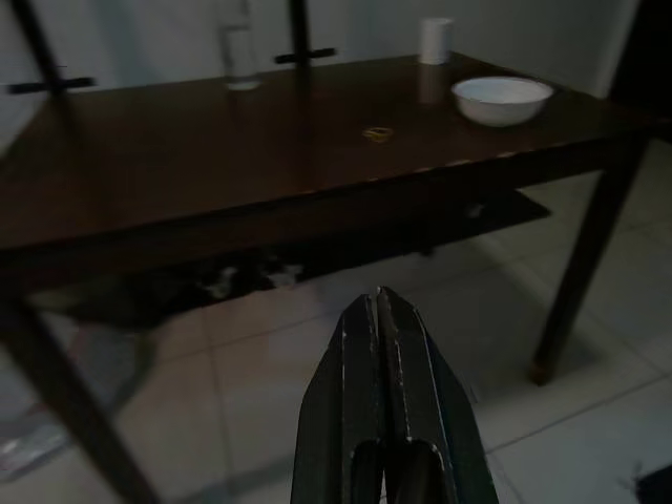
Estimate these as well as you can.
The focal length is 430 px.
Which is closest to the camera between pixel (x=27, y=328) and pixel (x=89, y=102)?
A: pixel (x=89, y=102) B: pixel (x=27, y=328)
B: pixel (x=27, y=328)

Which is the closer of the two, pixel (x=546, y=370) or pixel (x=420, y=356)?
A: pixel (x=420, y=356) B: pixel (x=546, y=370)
A: pixel (x=420, y=356)

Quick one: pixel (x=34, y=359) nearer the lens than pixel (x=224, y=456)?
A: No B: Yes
B: Yes

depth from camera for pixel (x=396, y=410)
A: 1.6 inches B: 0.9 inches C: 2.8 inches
C: 2.8 inches

